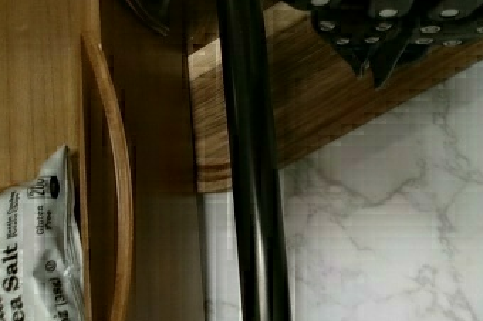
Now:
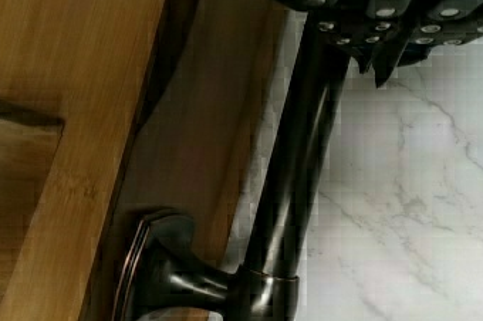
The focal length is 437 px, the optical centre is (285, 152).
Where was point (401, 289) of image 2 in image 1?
out of view
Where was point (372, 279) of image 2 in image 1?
out of view
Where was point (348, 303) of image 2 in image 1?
out of view
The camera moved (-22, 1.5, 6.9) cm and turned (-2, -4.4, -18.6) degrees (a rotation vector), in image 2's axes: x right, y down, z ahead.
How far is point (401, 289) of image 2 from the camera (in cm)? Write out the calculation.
Same point in image 1: out of view, so can't triangulate
Depth by eye ≈ 23.5 cm
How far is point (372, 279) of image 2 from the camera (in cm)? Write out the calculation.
Same point in image 1: out of view, so can't triangulate
Depth by eye ≈ 23.8 cm
